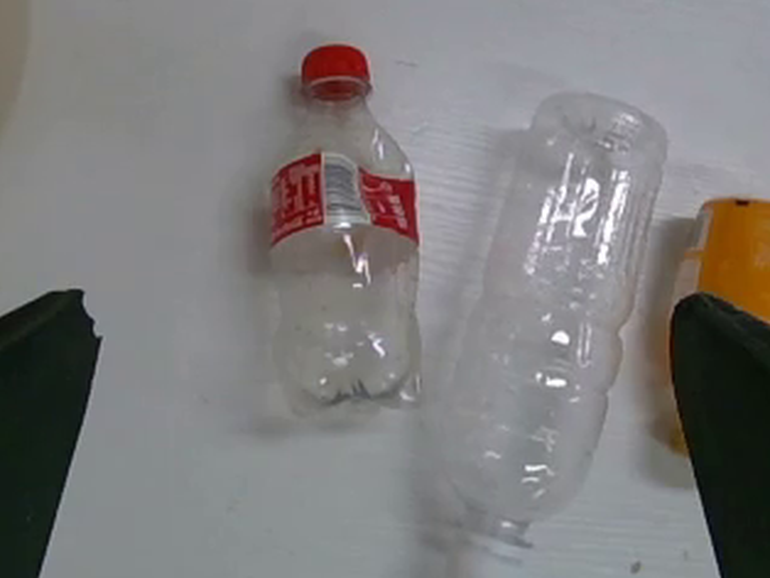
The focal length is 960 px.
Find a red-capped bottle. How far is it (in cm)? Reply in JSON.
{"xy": [344, 238], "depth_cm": 37.2}
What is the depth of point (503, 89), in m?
0.458
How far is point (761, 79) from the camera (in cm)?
48.6
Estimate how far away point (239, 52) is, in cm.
43.6
